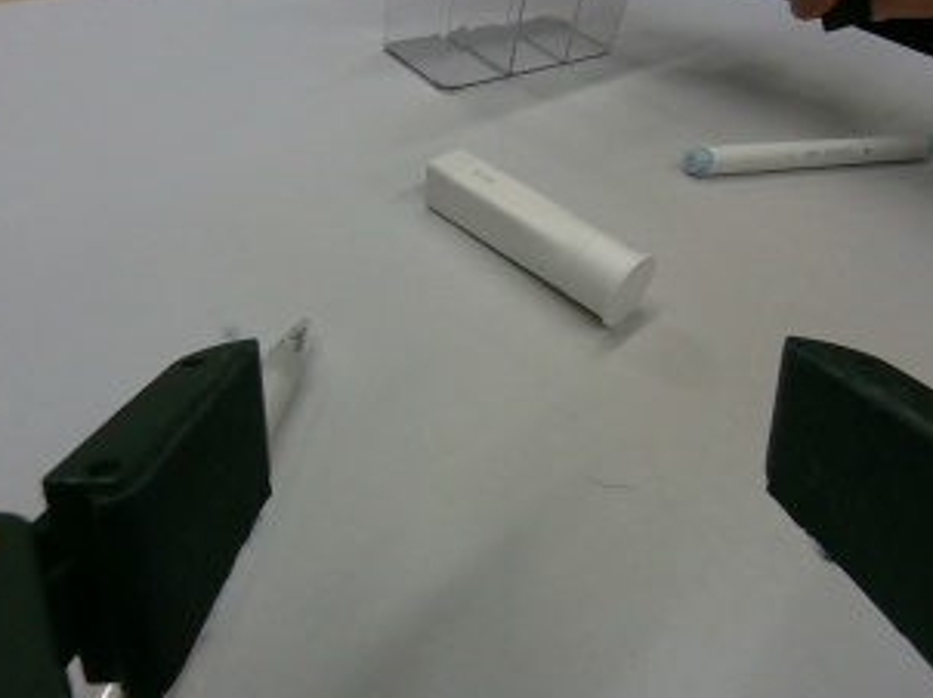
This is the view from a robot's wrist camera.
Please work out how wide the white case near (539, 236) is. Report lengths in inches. 1.0
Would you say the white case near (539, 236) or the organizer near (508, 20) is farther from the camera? organizer
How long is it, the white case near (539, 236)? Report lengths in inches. 3.6
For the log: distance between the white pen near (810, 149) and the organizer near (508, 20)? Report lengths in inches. 6.3
